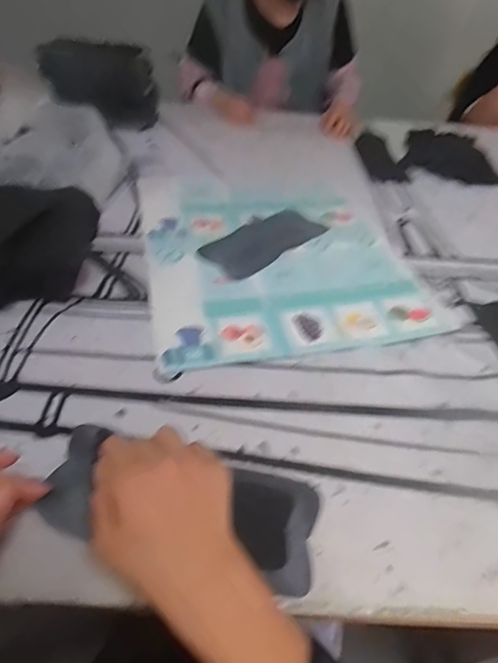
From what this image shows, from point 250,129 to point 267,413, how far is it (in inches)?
35.65

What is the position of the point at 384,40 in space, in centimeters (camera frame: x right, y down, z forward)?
(39.5, -84.8, 122.8)

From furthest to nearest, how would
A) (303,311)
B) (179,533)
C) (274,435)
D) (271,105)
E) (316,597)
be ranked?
1. (271,105)
2. (303,311)
3. (274,435)
4. (316,597)
5. (179,533)

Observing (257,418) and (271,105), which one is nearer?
(257,418)

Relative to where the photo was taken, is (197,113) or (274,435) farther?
(197,113)

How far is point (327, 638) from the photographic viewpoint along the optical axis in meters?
0.640

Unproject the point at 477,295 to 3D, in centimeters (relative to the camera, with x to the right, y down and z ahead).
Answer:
(33.3, -5.2, 61.4)

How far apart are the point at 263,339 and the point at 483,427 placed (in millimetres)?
261

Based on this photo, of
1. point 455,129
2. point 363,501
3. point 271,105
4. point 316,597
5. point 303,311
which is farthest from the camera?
point 271,105

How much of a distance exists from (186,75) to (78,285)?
108.9 centimetres

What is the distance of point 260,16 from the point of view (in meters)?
1.133

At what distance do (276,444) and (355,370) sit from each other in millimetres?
143

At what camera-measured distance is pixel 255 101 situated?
128.9 cm

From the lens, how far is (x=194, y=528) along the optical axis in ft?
0.895

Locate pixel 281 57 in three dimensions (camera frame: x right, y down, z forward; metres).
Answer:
(0.092, -0.788, 1.213)

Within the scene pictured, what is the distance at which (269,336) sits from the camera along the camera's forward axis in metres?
0.529

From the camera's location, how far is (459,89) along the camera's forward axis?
56.62 inches

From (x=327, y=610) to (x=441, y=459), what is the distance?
0.617 feet

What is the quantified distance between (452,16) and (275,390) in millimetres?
1383

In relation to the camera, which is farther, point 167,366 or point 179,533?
point 167,366

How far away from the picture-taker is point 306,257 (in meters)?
0.650

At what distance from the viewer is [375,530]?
0.366 meters

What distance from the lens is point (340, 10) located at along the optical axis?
44.45 inches
